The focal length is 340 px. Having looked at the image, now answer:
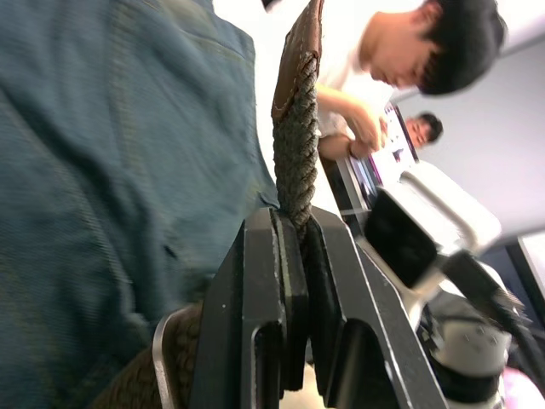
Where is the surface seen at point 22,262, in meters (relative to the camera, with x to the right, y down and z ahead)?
(-0.115, 0.027, 0.152)

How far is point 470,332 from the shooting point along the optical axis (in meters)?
0.231

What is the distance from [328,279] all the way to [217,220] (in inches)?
9.37

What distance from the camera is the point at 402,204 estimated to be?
14.2 cm

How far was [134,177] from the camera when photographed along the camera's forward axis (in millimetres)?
221

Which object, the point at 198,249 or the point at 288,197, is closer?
the point at 288,197

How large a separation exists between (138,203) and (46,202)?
5.5 cm

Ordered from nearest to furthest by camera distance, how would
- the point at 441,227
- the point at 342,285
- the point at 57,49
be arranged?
1. the point at 342,285
2. the point at 441,227
3. the point at 57,49

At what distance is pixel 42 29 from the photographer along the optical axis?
19.1 centimetres

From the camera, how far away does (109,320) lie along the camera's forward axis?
172 mm

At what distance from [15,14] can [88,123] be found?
63 millimetres

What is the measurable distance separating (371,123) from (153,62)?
2.143 ft

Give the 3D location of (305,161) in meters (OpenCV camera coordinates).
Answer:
(0.008, -0.010, 0.079)

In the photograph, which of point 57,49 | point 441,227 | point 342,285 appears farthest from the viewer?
point 57,49

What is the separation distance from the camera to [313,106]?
0.079 m

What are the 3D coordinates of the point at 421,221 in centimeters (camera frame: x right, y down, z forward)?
(6.3, 0.8, 14.0)

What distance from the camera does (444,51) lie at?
686 millimetres

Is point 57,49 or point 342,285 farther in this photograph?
point 57,49

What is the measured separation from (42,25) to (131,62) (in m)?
0.062

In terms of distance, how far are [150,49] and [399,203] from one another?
0.749 feet

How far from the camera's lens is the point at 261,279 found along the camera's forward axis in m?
0.062

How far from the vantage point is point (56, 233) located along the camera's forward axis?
0.545ft

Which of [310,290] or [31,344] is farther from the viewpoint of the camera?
[31,344]
